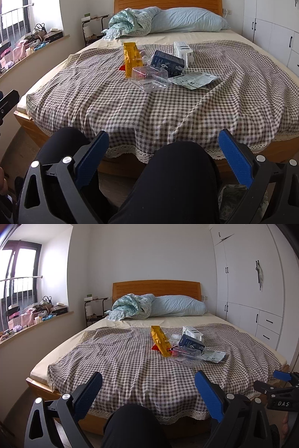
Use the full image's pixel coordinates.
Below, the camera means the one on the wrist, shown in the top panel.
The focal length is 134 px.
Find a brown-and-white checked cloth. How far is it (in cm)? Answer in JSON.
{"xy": [208, 100], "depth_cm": 38.2}
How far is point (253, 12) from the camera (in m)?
1.422
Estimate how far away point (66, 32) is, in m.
1.457
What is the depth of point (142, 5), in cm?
176.8
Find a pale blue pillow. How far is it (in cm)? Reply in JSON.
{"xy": [187, 19], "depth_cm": 130.0}
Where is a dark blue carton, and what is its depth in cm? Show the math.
Position in the image: (168, 64)
Opposite edges: (152, 59), (182, 71)
Size in the image = √((182 - 152)² + (71 - 59)²) = 32 px
Physical size ≈ 12.7 cm
Depth = focal length · physical size / size in the image = 134 · 12.7 / 32 = 53.2 cm
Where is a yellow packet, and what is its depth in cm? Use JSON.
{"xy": [131, 58], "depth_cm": 56.8}
